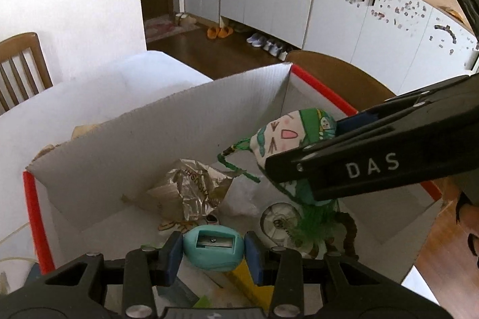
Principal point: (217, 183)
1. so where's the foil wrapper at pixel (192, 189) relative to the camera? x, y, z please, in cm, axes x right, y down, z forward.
-1.7, 0.9, 20.0
